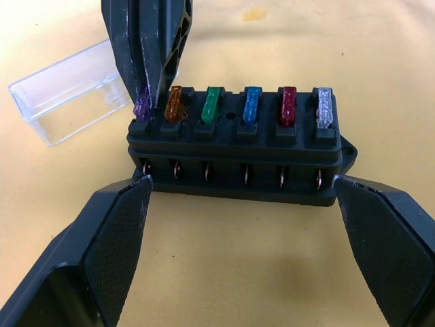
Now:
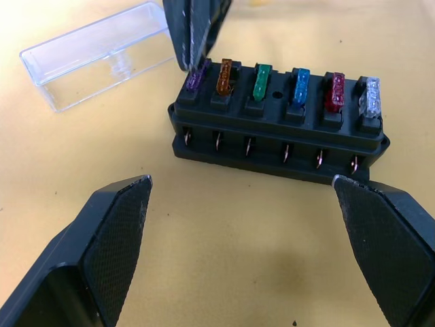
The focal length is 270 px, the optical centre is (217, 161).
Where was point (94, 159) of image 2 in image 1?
[58, 200]
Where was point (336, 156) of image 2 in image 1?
[299, 172]
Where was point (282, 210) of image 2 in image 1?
[248, 235]
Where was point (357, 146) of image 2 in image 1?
[317, 160]
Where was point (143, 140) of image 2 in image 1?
[106, 176]
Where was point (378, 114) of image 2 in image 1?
[332, 124]
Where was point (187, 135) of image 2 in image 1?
[145, 166]
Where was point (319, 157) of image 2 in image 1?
[281, 175]
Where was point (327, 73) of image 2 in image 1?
[279, 88]
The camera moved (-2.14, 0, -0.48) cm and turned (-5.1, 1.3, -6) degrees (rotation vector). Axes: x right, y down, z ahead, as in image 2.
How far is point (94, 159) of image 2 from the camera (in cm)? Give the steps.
Same point in image 1: (58, 200)
Lens distortion: small
Without the rotation = (58, 200) rotated by (5.1, -1.3, 6) degrees = (49, 159)
Parallax in x = 49 − 94 = -45 px
Pixels from centre = 49 − 217 = -168 px
Depth = (focal length × move right − pixels from centre × move ahead) / parallax = (270 × (-2.14) − (-168) × (-0.48)) / (-45) = (-577.8 − 80.64) / (-45) = -658.44 / (-45) = 14.6 cm
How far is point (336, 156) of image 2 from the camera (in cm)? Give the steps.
Same point in image 1: (299, 172)
Lens distortion: small
Without the rotation = (299, 172) rotated by (5.1, -1.3, 6) degrees = (292, 156)
Parallax in x = 292 − 336 = -44 px
Pixels from centre = 292 − 217 = 75 px
Depth = (focal length × move right − pixels from centre × move ahead) / parallax = (270 × (-2.14) − 75 × (-0.48)) / (-44) = (-577.8 − (-36)) / (-44) = -541.8 / (-44) = 12.3 cm
